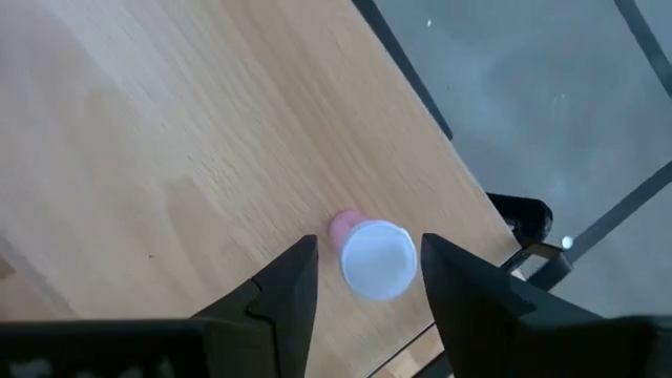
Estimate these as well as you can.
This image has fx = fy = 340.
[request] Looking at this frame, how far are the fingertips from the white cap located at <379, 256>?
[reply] about 0.8 cm
